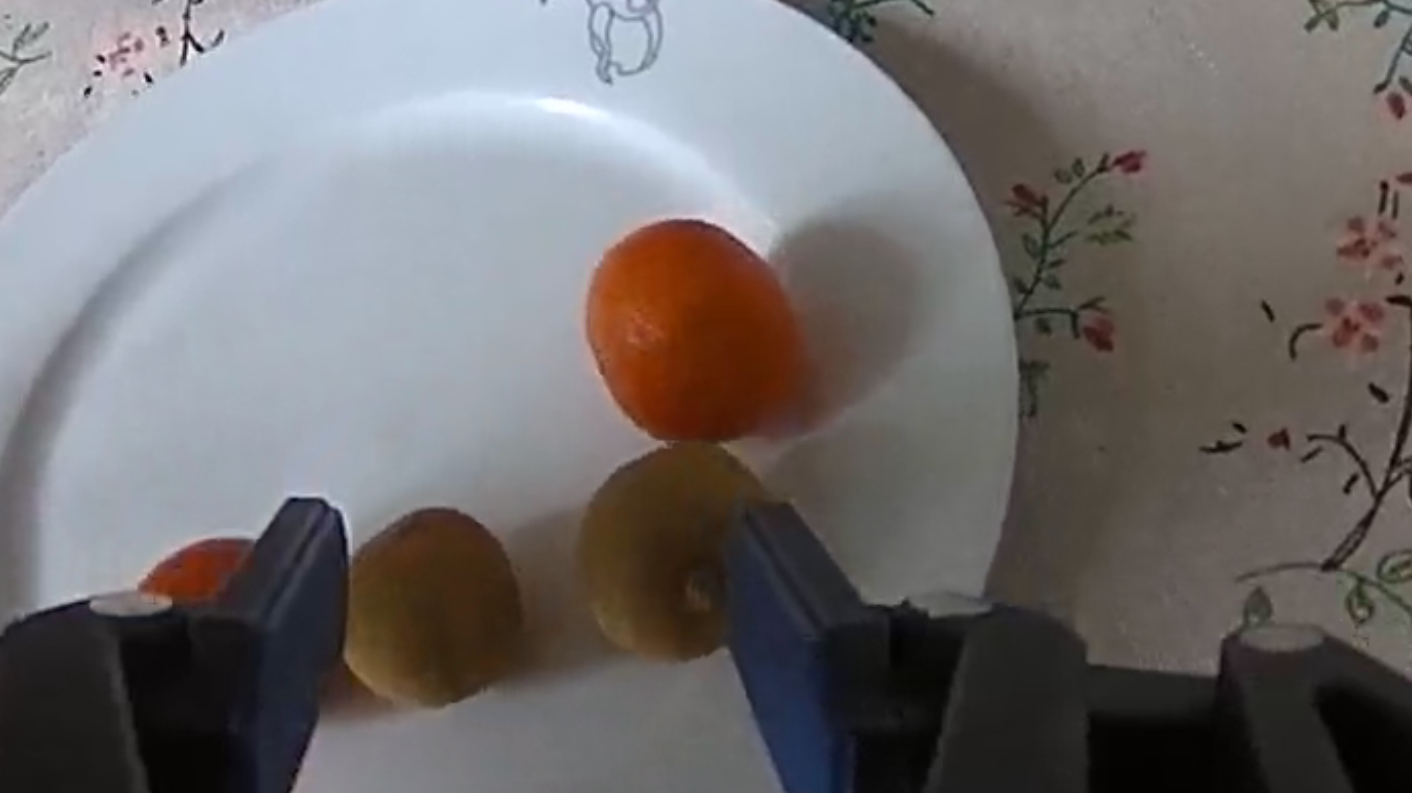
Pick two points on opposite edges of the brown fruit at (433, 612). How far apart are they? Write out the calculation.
Real size ≈ 2.7 cm
Edges: (433, 509), (433, 705)
Size in the image = 705 - 509 = 196 px
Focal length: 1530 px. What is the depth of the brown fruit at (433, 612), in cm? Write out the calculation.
Distance = focal length * real size / size in the image = 1530 * 2.7 / 196 = 21.1 cm
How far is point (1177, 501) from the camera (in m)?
0.197
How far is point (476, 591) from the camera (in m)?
0.201
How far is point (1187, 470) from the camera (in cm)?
20.0
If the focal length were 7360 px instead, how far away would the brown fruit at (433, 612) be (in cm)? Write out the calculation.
Distance = focal length * real size / size in the image = 7360 * 2.7 / 196 = 101.4 cm
